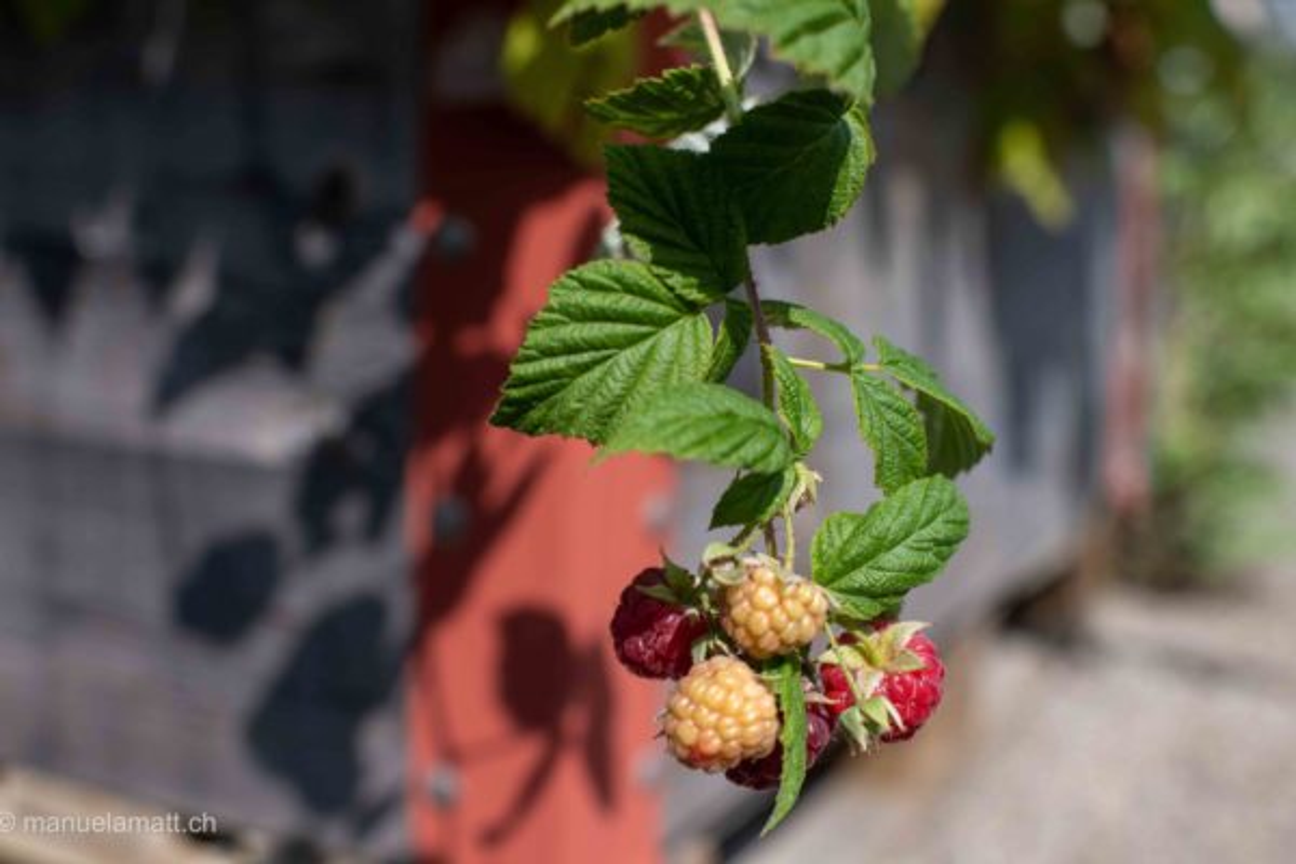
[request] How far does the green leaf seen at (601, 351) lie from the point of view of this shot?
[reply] 38.4cm.
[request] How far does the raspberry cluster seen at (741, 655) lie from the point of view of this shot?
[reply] 36.7cm.
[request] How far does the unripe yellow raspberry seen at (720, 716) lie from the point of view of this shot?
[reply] 35.7cm.
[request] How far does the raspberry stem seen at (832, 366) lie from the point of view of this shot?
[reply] 39.4cm.
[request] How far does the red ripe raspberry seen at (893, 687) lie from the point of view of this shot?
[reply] 39.5cm.
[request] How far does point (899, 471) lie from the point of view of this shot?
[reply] 38.7cm.
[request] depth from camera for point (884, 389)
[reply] 39.1cm.
